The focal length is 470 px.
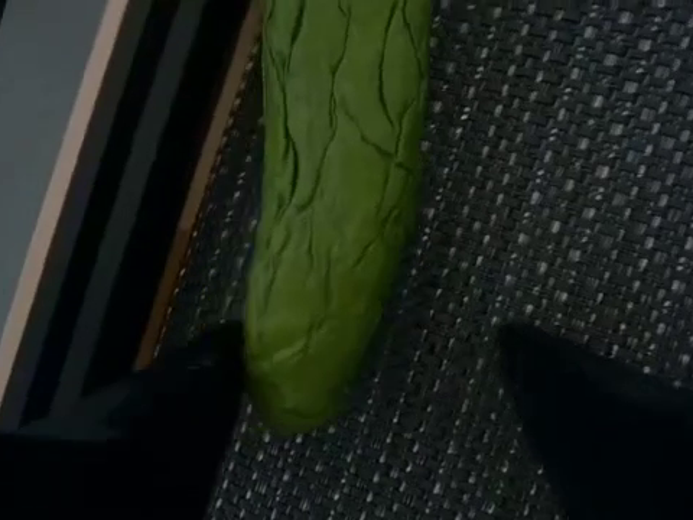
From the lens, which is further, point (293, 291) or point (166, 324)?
point (166, 324)

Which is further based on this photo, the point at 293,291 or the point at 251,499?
the point at 251,499

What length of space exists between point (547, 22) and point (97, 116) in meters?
0.107

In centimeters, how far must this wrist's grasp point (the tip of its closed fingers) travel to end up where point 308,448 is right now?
3.1

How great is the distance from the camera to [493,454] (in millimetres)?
107

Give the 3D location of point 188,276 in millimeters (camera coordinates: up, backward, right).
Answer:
(-4, -115, -39)

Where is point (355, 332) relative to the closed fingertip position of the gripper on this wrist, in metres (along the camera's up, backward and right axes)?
(0.006, 0.022, -0.007)

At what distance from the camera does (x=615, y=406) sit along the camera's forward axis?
7.1cm

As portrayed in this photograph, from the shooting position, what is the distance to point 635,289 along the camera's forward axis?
10.5 cm

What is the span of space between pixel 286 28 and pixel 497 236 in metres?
0.063

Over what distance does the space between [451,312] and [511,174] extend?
0.035m

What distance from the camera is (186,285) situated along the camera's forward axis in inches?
4.54

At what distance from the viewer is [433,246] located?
0.360 feet

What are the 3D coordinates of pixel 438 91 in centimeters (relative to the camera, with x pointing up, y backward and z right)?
(4.0, -11.1, 2.2)

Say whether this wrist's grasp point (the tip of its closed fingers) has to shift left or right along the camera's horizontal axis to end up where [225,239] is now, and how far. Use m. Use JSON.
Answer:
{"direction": "left", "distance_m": 0.039}

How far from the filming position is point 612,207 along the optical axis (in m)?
0.106

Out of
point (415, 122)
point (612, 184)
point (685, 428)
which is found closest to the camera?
point (685, 428)

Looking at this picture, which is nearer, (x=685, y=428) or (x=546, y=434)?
(x=685, y=428)

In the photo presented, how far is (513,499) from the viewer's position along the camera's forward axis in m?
0.106

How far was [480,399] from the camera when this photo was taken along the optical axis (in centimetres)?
10.7

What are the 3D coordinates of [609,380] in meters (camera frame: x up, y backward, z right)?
(-0.019, -0.075, 0.043)

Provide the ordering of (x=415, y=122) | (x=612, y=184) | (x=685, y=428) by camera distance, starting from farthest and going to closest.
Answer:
(x=612, y=184)
(x=415, y=122)
(x=685, y=428)

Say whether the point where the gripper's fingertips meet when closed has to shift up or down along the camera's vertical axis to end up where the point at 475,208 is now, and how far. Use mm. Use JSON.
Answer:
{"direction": "up", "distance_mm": 32}

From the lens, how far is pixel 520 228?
0.108 metres

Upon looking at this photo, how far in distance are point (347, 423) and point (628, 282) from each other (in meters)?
0.072

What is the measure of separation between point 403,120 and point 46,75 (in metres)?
0.094

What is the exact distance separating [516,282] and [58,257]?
0.106m
